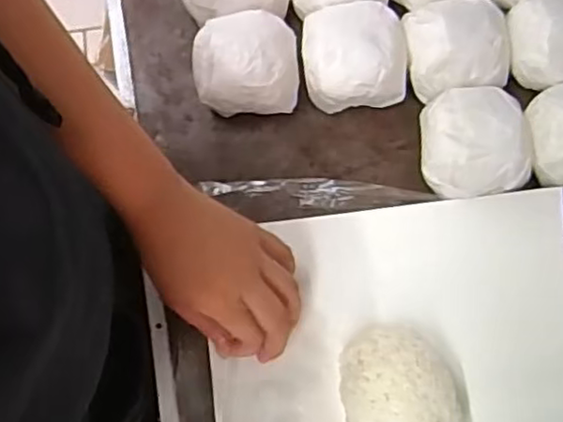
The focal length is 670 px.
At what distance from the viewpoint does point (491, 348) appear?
484 mm

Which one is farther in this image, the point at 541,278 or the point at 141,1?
the point at 141,1

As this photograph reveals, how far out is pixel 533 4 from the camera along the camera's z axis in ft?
1.694

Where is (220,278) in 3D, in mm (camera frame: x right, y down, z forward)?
(-38, 42, 420)

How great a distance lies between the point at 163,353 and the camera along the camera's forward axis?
48.6 cm

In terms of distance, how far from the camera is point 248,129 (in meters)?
0.530

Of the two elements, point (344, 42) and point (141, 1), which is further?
point (141, 1)

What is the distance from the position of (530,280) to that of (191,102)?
295 millimetres

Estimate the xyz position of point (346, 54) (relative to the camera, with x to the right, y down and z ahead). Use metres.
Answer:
(0.048, -0.115, 0.491)

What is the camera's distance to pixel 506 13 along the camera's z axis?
21.19 inches

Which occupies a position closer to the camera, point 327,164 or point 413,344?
point 413,344

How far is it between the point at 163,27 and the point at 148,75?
0.044 m

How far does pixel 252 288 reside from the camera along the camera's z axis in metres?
0.428

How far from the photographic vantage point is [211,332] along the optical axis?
0.447 meters

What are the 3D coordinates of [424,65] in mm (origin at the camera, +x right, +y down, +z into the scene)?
(109, -111, 503)

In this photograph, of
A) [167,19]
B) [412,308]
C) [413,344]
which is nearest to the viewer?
[413,344]

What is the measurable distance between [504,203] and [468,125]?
66mm

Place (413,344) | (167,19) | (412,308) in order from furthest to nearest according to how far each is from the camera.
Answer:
(167,19)
(412,308)
(413,344)

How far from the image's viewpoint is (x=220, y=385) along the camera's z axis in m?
0.474

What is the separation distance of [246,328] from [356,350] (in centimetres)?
7.7

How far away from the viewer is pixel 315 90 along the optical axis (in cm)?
50.7

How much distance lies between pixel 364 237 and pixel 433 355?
0.335ft

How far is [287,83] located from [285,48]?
28 millimetres
